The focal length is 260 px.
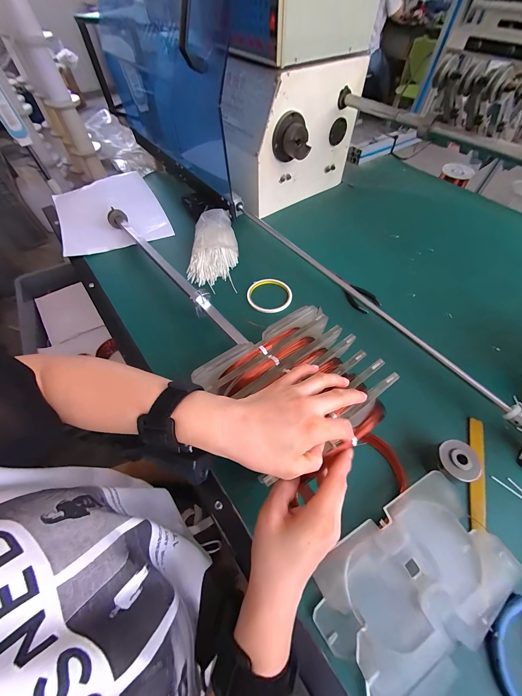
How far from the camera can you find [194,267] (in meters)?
0.55

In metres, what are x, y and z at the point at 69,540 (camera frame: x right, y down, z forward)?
(-0.129, 0.130, 0.174)

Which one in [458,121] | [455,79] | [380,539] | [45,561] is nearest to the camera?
[45,561]

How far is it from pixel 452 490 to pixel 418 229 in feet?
1.97

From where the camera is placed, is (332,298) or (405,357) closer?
(405,357)

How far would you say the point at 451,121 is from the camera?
1.557 feet

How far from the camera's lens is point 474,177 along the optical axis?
1932 mm

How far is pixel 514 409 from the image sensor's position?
33.7 cm

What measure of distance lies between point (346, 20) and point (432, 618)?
0.93 m

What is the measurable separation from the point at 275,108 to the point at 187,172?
0.32 meters

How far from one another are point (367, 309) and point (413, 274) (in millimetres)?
176

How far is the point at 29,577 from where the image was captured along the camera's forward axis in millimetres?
151

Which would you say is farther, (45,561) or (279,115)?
(279,115)

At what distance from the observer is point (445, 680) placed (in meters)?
0.24

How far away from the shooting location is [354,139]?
84.4 cm

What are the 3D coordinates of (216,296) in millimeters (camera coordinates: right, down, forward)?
(-90, -106, 528)

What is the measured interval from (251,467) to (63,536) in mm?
134

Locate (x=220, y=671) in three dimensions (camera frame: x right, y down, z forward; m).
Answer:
(-0.031, 0.252, 0.201)

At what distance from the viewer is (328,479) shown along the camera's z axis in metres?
0.23

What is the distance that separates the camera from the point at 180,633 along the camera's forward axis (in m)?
0.21

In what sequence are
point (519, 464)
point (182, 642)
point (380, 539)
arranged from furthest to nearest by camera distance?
point (519, 464)
point (380, 539)
point (182, 642)

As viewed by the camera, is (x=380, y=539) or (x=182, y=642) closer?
(x=182, y=642)

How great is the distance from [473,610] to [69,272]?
127.0 centimetres
